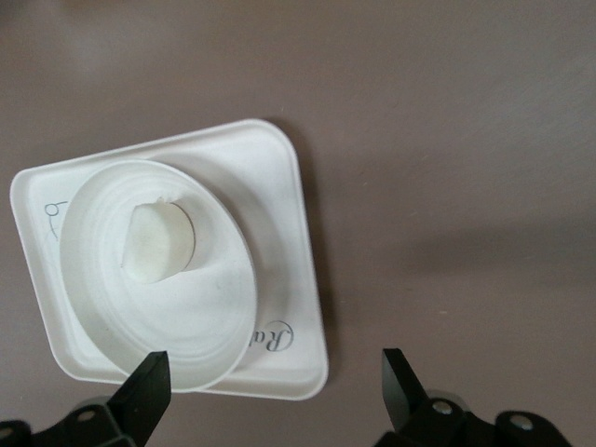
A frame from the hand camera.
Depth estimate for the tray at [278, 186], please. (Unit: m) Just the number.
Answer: 0.262
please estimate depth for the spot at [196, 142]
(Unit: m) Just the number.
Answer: 0.279
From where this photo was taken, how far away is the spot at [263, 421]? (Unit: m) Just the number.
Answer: 0.319
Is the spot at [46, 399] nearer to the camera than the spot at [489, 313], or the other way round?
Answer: spot at [489, 313]
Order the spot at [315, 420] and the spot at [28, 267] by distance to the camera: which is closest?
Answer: spot at [315, 420]
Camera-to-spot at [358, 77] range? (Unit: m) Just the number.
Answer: 0.232
